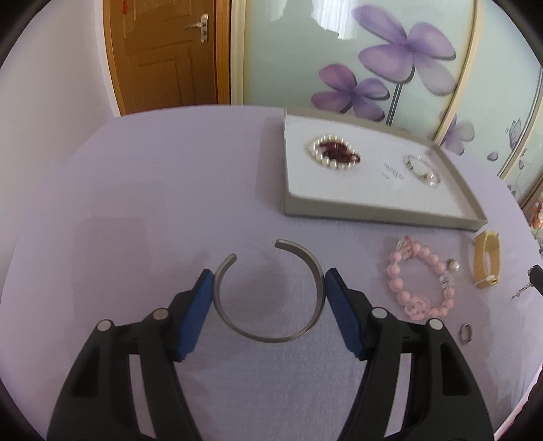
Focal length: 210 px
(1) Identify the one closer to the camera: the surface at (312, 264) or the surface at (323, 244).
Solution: the surface at (312, 264)
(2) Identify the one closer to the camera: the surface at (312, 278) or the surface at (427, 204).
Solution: the surface at (312, 278)
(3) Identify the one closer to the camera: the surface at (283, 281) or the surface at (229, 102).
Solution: the surface at (283, 281)
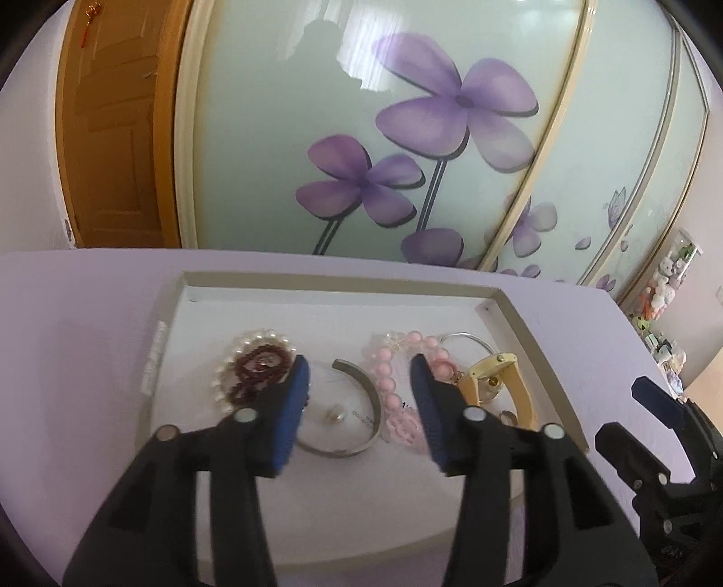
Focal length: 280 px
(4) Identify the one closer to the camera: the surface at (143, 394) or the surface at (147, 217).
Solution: the surface at (143, 394)
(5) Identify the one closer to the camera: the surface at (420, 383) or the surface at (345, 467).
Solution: the surface at (420, 383)
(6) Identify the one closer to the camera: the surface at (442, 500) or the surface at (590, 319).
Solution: the surface at (442, 500)
